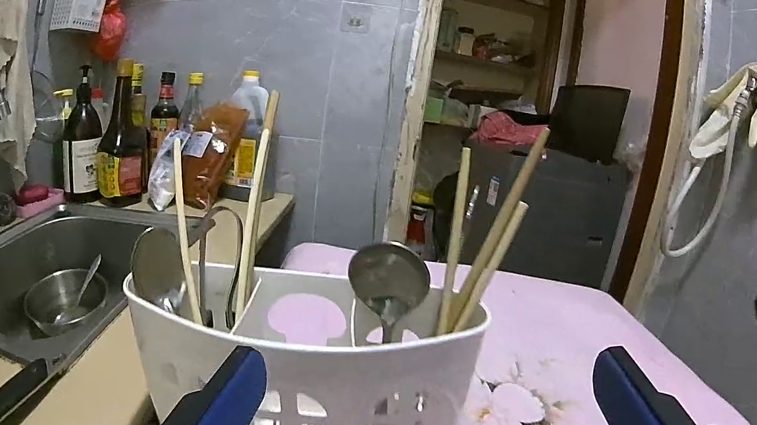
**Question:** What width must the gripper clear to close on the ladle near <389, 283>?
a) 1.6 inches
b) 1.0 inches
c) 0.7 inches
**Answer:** a

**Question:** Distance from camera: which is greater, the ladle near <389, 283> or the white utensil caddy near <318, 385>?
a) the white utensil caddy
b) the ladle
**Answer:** b

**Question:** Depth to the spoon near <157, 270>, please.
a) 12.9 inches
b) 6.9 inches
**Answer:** b

